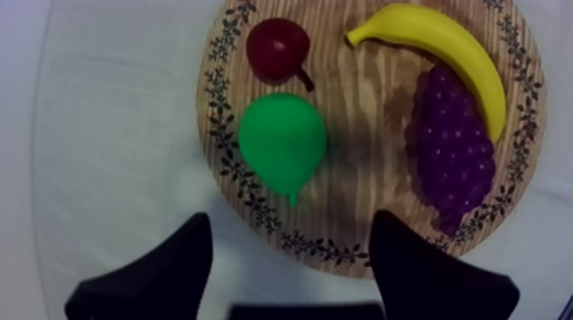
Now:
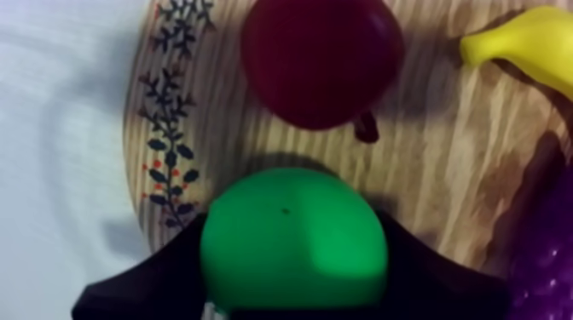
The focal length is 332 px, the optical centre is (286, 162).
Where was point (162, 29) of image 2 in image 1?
[213, 50]
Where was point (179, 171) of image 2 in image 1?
[224, 116]
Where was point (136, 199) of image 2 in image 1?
[203, 133]
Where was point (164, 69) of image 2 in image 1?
[215, 68]
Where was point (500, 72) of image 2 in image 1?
[378, 45]
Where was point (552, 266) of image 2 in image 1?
[431, 138]
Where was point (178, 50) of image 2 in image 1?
[221, 59]
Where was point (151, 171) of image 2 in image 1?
[210, 118]
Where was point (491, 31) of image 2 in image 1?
[361, 26]
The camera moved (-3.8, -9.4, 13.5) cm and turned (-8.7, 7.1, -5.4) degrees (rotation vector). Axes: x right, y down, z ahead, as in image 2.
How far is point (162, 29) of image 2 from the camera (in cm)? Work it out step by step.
Match in image 1: (213, 50)
Lens distortion: too large to triangulate
Estimated depth ≈ 11.2 cm
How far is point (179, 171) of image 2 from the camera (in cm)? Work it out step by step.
Match in image 1: (224, 116)
Lens distortion: small
With the camera's turn undone = (224, 116) rotated by (8.7, -7.1, 5.4) degrees = (185, 53)
Shift in y = 53 - 171 = -118 px
Pixels from centre = 53 - 162 = -109 px
Depth = (focal length × move down - pixels from centre × move ahead) / shift = (332 × (-9.4) - (-109) × 13.5) / (-118) = (-3120.8 - (-1471.5)) / (-118) = -1649.3 / (-118) = 14.0 cm
